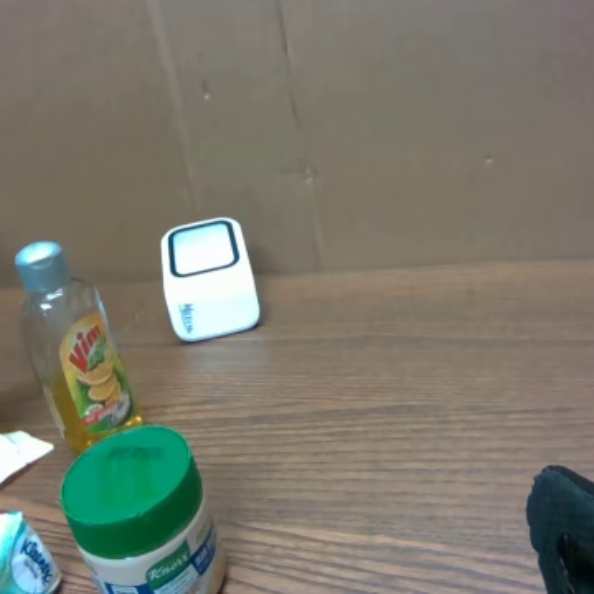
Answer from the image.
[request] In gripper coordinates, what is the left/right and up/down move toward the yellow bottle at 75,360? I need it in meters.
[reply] Left: 0.139m, down: 0.124m.
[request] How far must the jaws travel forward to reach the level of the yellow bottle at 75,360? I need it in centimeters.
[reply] Roughly 24.5cm.
